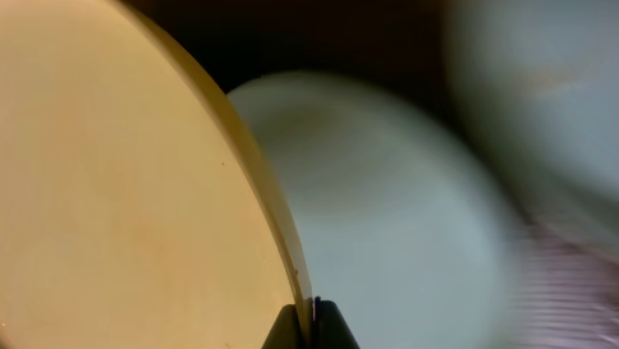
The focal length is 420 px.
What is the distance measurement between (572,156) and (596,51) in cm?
3.9

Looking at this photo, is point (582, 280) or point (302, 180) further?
point (302, 180)

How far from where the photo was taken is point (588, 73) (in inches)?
5.99

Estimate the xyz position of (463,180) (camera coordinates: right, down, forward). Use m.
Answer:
(0.069, 0.003, 0.187)

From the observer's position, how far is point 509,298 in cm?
19.3

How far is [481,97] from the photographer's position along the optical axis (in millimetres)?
172

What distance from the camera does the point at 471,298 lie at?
20.2 cm

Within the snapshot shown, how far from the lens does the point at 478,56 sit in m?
0.168

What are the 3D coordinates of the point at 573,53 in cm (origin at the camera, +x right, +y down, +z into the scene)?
(9.5, -4.4, 15.2)

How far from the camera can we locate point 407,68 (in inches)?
7.20

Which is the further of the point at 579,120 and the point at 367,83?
the point at 367,83

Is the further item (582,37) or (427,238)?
(427,238)

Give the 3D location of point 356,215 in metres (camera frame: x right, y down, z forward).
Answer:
(0.024, 0.021, 0.216)

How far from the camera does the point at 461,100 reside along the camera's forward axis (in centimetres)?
17.6

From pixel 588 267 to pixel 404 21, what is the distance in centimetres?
12.9

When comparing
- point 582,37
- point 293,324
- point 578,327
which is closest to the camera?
point 293,324

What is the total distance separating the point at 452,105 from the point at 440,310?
10.4cm

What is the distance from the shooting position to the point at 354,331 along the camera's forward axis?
238 mm

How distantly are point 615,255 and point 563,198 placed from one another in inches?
1.18

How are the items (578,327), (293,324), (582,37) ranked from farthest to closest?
(578,327)
(582,37)
(293,324)

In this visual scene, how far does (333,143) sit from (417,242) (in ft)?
0.211

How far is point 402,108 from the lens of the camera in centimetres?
18.9
